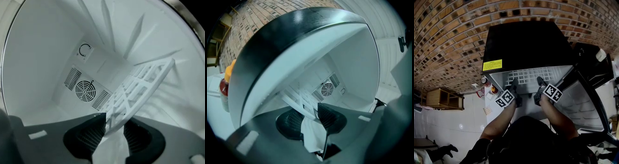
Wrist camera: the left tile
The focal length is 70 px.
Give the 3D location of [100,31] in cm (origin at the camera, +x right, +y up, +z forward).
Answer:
(-0.7, 10.1, 12.5)

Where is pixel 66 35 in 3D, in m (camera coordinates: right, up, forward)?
(-0.112, 0.138, 0.182)

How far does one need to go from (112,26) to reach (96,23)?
3.9cm

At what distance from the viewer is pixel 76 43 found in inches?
9.39

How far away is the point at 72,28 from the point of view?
17.7 cm

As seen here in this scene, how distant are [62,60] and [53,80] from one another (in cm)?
9.0

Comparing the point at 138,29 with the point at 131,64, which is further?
the point at 131,64

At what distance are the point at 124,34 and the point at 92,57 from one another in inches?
6.83

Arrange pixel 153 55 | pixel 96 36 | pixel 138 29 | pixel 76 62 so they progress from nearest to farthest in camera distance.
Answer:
1. pixel 138 29
2. pixel 153 55
3. pixel 96 36
4. pixel 76 62

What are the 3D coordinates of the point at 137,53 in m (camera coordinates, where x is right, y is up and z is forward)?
(0.060, 0.051, 0.106)

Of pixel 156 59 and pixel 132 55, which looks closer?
pixel 156 59

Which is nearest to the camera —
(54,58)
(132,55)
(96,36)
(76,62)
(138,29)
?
(138,29)

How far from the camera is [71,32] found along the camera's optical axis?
186mm

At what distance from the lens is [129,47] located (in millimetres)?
106

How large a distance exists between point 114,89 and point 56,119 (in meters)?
0.277

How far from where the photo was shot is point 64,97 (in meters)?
0.298

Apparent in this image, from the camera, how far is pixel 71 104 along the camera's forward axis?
0.297 meters

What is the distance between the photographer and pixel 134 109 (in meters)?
0.076

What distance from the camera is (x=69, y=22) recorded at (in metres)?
0.154

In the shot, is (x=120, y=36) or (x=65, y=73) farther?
(x=65, y=73)

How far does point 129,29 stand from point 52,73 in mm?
278

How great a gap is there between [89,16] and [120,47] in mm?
87

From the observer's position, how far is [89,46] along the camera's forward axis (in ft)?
0.772
